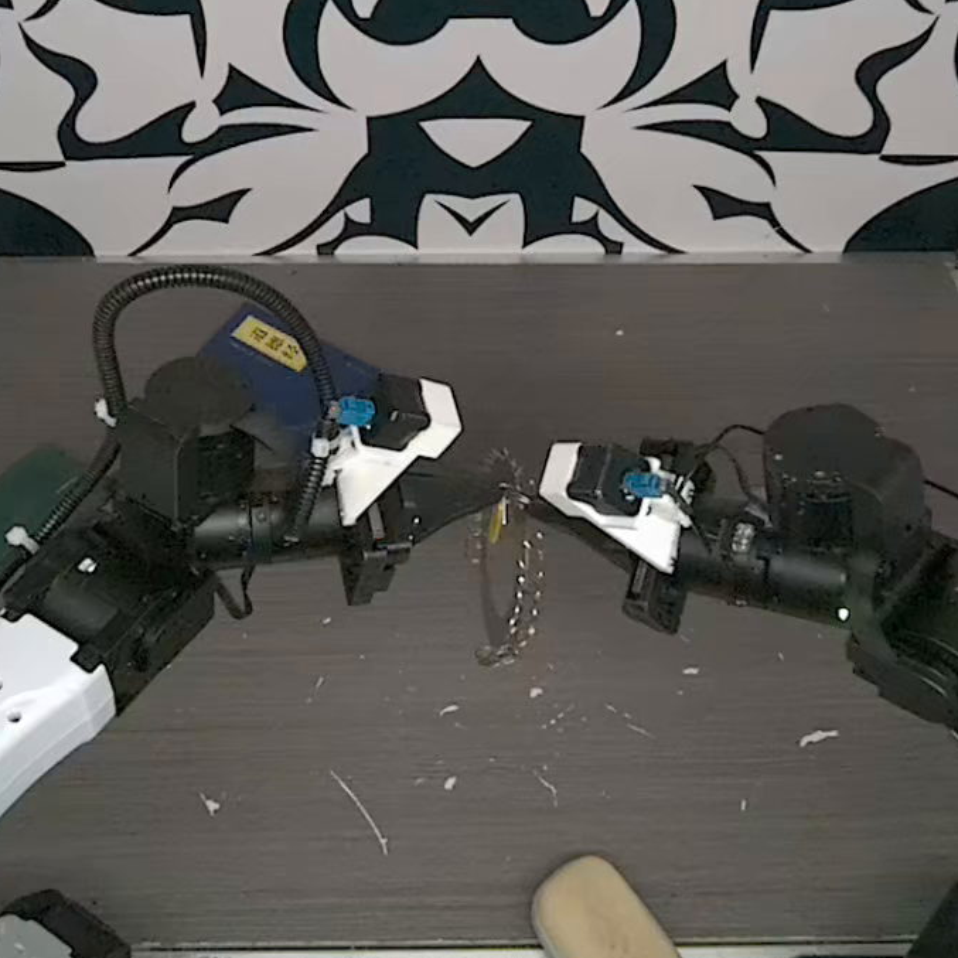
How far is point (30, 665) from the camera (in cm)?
49.2
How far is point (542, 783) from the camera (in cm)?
86.4
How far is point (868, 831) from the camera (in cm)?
84.5
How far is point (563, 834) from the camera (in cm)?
84.1
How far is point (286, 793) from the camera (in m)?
0.858
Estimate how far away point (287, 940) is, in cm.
78.8
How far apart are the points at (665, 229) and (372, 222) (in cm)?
34.3
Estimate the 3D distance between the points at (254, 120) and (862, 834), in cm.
86.8
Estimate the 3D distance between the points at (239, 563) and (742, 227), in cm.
84.2
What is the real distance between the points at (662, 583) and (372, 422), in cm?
18.7
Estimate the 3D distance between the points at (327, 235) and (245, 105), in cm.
19.2
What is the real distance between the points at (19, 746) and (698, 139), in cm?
93.2
